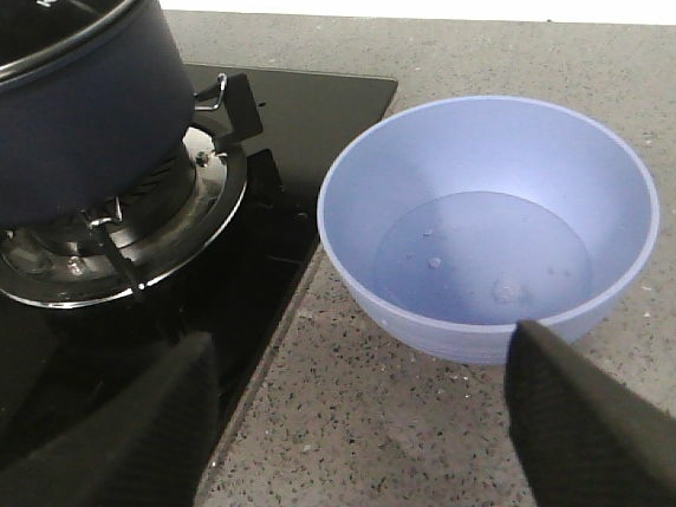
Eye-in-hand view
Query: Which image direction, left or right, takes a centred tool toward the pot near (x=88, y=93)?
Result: Left.
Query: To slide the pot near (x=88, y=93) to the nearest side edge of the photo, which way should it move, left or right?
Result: Left.
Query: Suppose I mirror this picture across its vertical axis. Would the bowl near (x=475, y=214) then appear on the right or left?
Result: Left.
